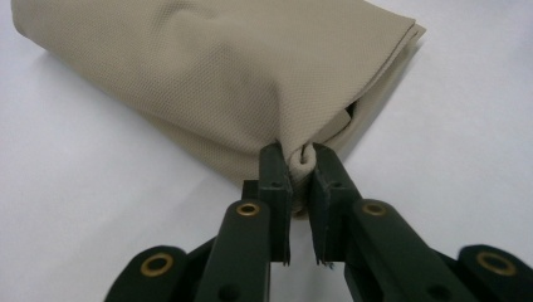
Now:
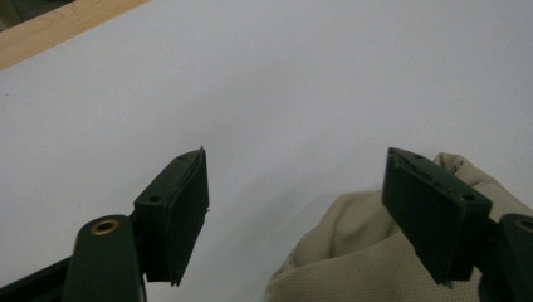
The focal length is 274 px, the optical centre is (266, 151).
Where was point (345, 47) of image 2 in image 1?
out of view
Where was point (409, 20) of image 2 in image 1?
out of view
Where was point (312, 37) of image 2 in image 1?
out of view
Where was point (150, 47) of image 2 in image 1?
out of view
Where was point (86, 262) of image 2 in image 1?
on the gripper
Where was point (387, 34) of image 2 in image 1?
out of view
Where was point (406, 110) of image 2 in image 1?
out of view
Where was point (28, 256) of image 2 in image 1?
out of view
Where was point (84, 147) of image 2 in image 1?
out of view
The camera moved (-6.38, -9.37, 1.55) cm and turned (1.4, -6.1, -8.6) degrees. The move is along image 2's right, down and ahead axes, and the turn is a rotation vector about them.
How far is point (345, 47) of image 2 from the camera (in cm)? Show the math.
Match in image 1: out of view, so can't triangulate
Estimated depth ≈ 21.9 cm
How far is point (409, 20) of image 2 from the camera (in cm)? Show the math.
Match in image 1: out of view, so can't triangulate
Estimated depth ≈ 23.0 cm
